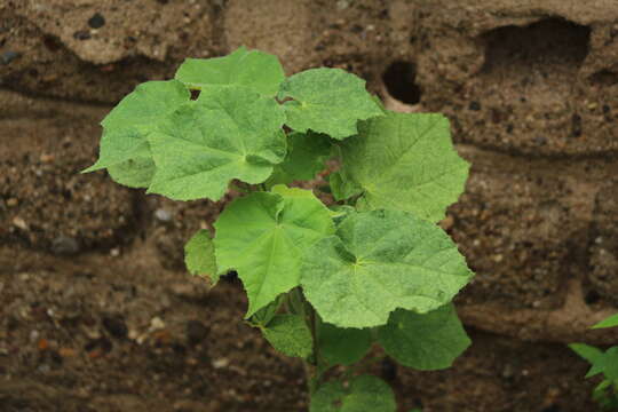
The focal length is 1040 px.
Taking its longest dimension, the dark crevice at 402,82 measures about 3.6 cm.
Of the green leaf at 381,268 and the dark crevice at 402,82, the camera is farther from the dark crevice.
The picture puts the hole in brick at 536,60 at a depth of 77.8 cm.
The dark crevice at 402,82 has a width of 2.5 cm.
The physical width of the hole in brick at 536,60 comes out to 8.0 cm.
